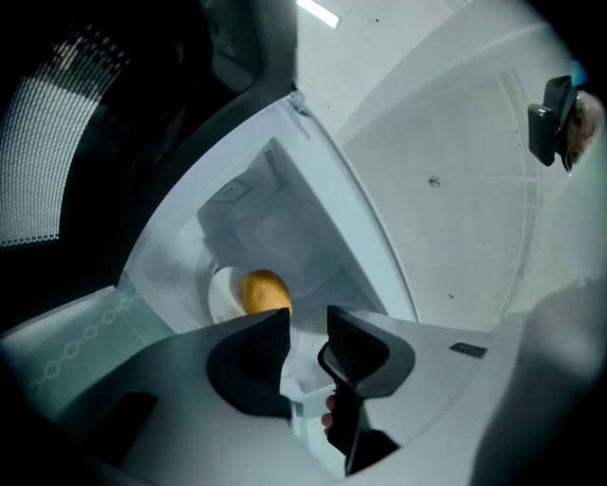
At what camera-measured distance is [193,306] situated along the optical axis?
13.1 centimetres

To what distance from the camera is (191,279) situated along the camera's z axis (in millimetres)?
150

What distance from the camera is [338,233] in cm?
11.0

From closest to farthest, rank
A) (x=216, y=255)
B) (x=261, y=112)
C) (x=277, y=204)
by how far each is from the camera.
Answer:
(x=261, y=112)
(x=216, y=255)
(x=277, y=204)

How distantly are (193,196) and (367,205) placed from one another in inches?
5.29

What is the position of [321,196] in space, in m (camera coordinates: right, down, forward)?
(0.011, -0.031, 0.099)

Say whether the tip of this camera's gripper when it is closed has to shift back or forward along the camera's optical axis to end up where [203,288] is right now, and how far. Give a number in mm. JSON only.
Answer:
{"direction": "forward", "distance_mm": 51}

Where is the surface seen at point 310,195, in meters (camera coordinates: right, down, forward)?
(0.003, -0.034, 0.104)

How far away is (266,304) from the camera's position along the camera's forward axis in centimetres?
18.6

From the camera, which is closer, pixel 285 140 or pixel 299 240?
pixel 285 140

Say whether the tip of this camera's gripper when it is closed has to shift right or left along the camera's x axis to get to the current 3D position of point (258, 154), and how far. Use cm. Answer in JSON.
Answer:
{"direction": "left", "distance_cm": 4.5}

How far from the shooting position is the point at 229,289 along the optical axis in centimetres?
19.6

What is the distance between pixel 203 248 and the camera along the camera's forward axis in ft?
0.680

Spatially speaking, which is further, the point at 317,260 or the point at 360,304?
the point at 317,260

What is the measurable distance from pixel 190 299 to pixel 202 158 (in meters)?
0.149

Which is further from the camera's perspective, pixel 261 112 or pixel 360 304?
pixel 360 304

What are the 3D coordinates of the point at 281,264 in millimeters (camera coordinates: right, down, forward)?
(-70, 67, 399)

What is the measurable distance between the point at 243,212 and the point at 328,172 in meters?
0.296

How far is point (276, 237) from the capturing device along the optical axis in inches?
14.93

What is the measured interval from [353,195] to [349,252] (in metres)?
0.045

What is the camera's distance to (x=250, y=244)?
36.8 cm

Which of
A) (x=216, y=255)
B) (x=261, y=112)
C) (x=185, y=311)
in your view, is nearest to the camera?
(x=261, y=112)

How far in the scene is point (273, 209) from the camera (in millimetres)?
360

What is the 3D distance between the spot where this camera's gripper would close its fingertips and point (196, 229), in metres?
0.205

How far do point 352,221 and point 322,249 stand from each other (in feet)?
0.943

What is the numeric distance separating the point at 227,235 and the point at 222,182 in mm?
231

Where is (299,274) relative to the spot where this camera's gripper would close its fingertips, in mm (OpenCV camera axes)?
(-28, 45, 297)
